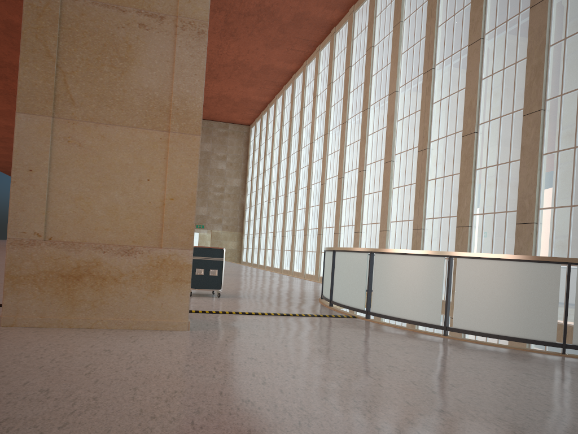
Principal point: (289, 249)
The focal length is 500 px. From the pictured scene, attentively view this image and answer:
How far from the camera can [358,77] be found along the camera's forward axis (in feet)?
99.1

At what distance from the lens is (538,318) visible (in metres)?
9.28

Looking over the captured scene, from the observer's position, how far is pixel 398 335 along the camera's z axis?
10137 millimetres

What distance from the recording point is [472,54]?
19.0 m

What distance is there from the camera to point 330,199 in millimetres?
33588

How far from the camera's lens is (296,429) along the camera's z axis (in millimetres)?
4334

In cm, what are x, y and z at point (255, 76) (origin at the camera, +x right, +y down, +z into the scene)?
(-307, -1579, 4559)

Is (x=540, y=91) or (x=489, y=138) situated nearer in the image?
(x=540, y=91)

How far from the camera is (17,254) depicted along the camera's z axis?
8242 millimetres

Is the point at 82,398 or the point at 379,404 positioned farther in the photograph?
the point at 379,404

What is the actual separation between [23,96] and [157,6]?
9.13 ft

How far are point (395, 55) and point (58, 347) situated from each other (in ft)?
76.1

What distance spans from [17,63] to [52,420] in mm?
51569

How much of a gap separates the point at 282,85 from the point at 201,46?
40218mm

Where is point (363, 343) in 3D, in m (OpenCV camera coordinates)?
(1.32, 1.67, 8.86)

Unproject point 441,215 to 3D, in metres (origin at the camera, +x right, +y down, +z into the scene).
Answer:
(6.26, -1.41, 20.57)

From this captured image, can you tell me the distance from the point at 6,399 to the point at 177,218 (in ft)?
15.7

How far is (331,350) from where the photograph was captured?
8.07 metres

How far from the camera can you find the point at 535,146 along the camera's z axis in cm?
1553

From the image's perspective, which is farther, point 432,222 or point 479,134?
point 432,222

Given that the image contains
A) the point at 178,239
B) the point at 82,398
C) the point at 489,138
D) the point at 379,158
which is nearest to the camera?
the point at 82,398

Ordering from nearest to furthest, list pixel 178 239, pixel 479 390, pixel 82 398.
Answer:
pixel 82 398, pixel 479 390, pixel 178 239

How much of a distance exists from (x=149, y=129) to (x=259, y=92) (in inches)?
1717
